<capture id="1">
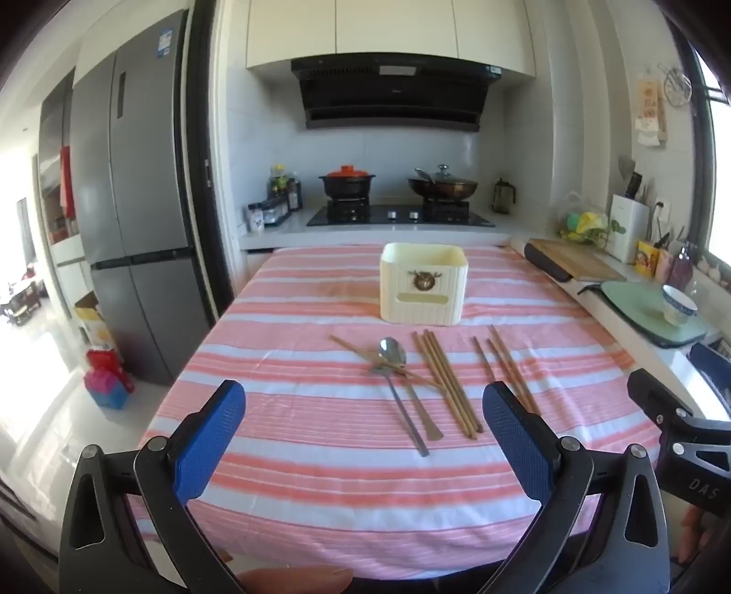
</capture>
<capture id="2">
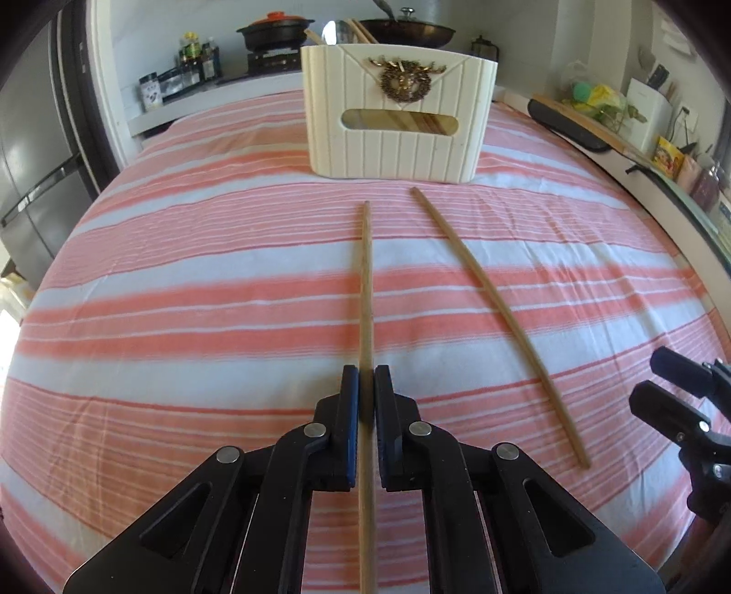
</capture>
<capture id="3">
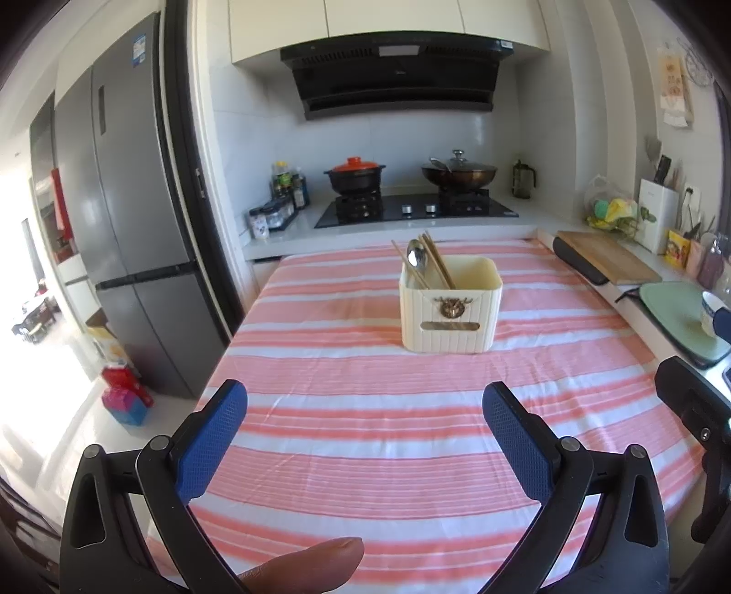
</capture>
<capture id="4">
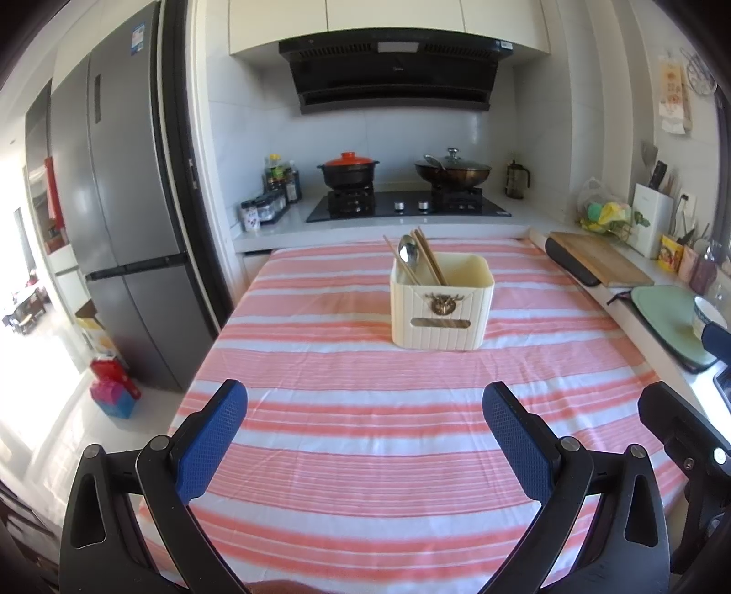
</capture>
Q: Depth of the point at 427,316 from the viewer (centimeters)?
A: around 42.9cm
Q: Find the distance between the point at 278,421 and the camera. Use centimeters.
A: around 36.3cm
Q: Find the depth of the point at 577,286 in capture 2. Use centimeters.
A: around 16.7cm
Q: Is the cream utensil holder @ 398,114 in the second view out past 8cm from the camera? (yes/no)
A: yes
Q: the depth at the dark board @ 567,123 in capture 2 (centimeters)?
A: around 38.2cm
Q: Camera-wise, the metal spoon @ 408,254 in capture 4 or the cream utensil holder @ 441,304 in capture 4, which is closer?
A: the cream utensil holder
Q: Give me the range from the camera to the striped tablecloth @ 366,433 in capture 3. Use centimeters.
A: around 35.1cm
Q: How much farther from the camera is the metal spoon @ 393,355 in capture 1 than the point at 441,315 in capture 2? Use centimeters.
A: 29.6cm
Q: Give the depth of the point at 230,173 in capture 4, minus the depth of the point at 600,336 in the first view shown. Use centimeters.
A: 38.4cm
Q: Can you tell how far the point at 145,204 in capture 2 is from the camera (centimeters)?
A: around 22.4cm
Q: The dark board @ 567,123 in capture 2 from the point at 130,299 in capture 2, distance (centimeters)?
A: around 73.8cm
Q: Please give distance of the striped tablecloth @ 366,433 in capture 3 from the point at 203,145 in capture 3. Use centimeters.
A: around 86.2cm
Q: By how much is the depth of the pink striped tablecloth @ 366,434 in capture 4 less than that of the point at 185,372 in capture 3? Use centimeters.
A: 86.4cm
